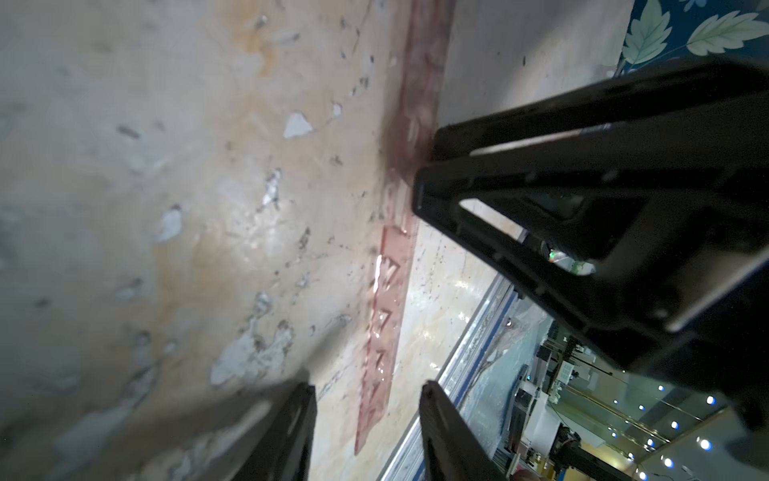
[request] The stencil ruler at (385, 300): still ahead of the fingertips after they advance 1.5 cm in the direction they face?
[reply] yes
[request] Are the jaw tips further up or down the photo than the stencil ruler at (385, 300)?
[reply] down
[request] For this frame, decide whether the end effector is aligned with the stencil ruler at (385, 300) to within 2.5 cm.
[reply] yes
